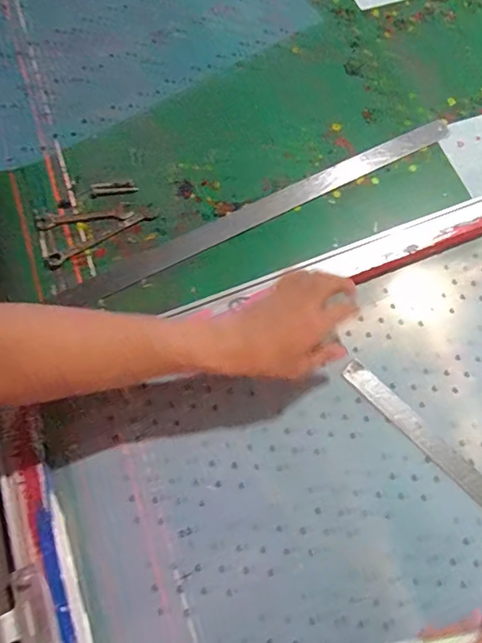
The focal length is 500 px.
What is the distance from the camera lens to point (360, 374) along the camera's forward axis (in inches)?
22.08

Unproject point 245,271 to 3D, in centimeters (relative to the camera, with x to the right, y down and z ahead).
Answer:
(0.9, -6.5, 61.7)

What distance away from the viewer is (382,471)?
1.744ft

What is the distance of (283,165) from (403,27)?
0.32 metres

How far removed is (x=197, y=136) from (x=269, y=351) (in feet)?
1.19

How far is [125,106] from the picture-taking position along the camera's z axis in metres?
0.70

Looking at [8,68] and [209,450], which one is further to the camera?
[8,68]

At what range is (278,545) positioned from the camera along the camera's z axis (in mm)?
524

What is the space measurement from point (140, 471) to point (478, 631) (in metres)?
0.35

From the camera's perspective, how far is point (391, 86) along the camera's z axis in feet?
2.23

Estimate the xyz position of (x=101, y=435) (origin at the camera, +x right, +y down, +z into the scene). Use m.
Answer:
(-0.142, 0.116, 0.571)

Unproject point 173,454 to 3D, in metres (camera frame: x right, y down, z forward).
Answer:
(-0.066, 0.137, 0.560)

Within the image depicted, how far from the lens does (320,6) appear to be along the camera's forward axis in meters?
0.73

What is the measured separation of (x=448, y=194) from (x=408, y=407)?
286 mm

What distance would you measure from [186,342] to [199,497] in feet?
0.59

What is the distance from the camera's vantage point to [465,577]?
0.49 metres

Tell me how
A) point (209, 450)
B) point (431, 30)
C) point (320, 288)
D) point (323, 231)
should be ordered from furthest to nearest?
1. point (431, 30)
2. point (323, 231)
3. point (209, 450)
4. point (320, 288)

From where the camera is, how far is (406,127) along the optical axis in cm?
65.7

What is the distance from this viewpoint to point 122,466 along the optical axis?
1.830ft

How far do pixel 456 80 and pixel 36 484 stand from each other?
2.411ft

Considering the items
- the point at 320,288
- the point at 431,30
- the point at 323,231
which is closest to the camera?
the point at 320,288

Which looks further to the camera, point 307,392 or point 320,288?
point 307,392

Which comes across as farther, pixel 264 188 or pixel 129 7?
pixel 129 7
